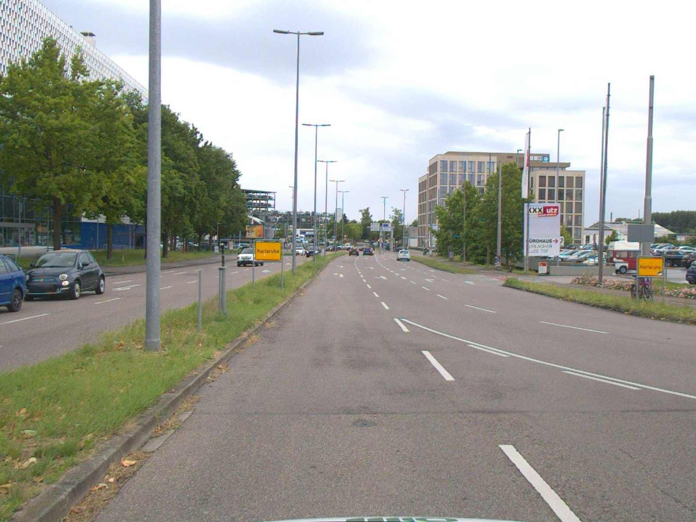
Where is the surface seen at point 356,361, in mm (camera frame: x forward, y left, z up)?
(10461, -134, -1423)

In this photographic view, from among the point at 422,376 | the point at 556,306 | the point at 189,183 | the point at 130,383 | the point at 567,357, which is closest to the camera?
the point at 130,383

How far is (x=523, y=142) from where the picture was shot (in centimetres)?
5769

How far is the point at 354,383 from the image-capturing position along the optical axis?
8.66 meters

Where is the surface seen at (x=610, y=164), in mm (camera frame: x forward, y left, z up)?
(40587, -15310, 5362)

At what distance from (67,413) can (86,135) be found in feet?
137

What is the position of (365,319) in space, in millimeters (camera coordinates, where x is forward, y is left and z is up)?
(17485, -433, -1389)

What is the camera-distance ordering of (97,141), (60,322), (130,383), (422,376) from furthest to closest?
(97,141) > (60,322) > (422,376) > (130,383)

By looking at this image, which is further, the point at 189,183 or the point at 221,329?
the point at 189,183

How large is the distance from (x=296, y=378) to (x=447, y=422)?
2.69 m

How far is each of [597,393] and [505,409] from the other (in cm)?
161

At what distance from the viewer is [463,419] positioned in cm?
689

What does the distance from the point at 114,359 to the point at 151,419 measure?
8.93 feet

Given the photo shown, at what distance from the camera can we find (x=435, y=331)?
1511 cm

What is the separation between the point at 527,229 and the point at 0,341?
49.2m

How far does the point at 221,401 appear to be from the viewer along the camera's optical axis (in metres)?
7.57

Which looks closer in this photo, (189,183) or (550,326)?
(550,326)

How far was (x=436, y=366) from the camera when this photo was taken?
10.1 m

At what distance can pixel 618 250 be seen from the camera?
5866 centimetres

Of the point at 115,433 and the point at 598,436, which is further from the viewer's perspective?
the point at 598,436

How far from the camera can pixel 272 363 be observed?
10157 mm

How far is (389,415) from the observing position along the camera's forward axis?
7.09m

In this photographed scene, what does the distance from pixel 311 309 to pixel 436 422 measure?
43.1 ft
